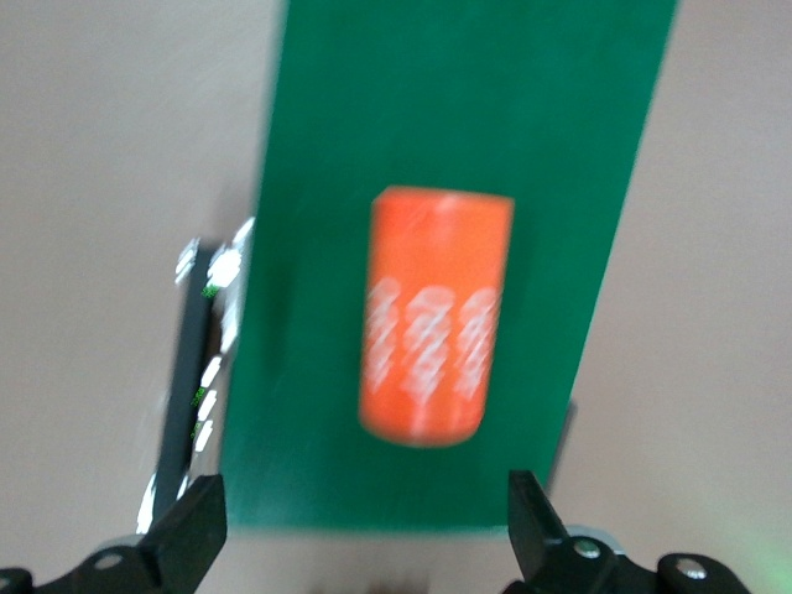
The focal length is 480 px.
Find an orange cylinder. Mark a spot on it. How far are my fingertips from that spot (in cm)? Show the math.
Where the fingertips would meet: pixel (369, 483), depth ≈ 16.4 cm
Orange cylinder: pixel (433, 316), depth ≈ 16.9 cm
Ahead = object depth - fingertip depth = 16.9 - 16.4 = 0.5 cm
Right of the fingertips ≈ 2.2 cm
Down from the fingertips ≈ -5.7 cm
Straight-line distance = √(ahead² + right² + down²) = √(0.5² + 2.2² + (-5.7)²) = 6.1 cm
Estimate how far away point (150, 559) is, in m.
0.11
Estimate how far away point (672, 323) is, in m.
0.31
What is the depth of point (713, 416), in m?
0.33
